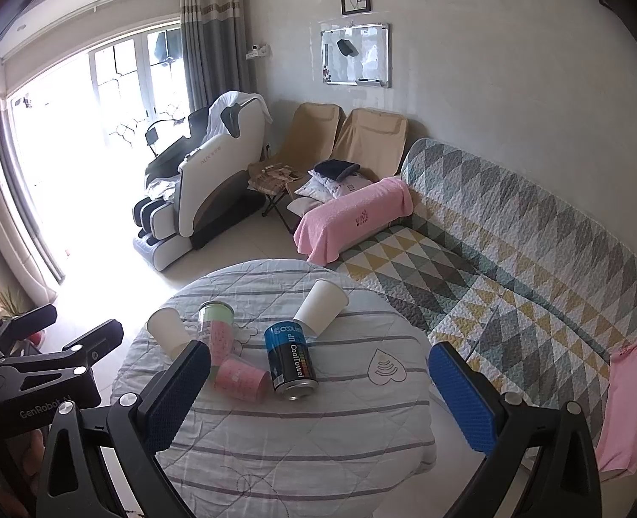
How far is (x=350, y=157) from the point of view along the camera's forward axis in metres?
1.60

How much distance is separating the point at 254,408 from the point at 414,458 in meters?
0.25

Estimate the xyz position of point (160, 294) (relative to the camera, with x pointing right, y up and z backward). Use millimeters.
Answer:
(-1045, -226, -1501)

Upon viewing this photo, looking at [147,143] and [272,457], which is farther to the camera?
[147,143]

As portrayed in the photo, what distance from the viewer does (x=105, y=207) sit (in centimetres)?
200.6

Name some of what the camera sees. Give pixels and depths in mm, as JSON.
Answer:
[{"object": "round table", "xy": [314, 459], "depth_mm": 279}, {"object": "blue-and-black can", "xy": [291, 361], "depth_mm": 343}, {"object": "green-and-pink can", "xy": [218, 334], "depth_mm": 381}, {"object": "white paper cup", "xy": [170, 335], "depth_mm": 383}, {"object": "small pink cup", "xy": [241, 378], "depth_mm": 329}]

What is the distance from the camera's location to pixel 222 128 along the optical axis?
175.9 cm

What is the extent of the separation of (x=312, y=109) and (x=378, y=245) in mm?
1294

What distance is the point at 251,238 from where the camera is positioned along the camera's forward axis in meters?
1.91

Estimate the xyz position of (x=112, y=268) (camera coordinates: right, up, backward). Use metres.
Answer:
(-1.750, -0.062, -1.725)

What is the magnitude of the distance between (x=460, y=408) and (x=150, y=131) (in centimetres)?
231.1

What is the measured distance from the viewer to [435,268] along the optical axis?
3.474ft

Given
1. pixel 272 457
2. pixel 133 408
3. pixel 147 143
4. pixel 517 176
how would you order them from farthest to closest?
pixel 147 143
pixel 517 176
pixel 272 457
pixel 133 408

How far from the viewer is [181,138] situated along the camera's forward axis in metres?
1.84

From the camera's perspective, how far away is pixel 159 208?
4.884 feet

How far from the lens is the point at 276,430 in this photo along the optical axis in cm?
31.5

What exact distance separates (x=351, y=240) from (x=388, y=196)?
29.0 centimetres

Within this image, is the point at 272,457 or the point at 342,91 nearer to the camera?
the point at 272,457
